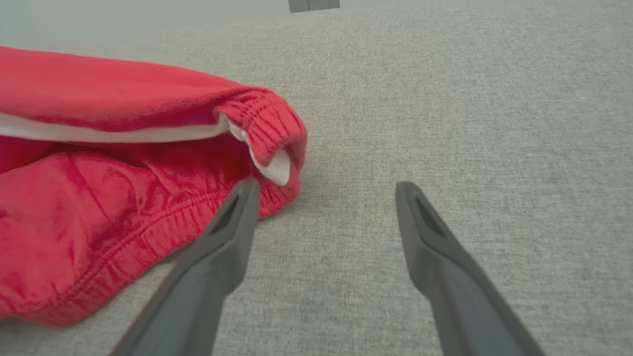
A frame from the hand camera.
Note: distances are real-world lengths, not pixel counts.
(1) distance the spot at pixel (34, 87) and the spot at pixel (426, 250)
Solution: About 16.9 cm.
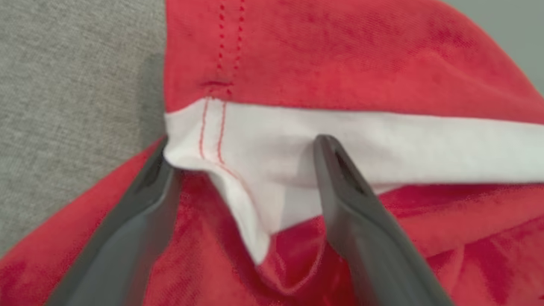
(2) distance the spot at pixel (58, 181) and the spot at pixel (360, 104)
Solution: About 8.1 cm.
